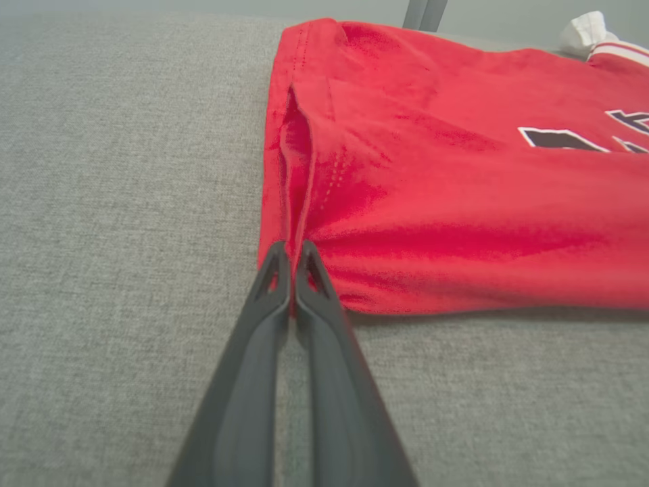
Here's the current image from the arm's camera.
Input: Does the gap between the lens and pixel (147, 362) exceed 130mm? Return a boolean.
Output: False
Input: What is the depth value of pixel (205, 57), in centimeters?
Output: Somewhere near 21.4cm.
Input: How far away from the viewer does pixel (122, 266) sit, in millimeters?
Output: The depth is 114mm.
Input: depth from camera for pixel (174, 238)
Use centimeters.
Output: Depth: 12.4cm.
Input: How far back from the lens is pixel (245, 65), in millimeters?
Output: It's roughly 212mm from the lens.
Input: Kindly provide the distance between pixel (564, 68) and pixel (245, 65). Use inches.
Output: About 9.2in.
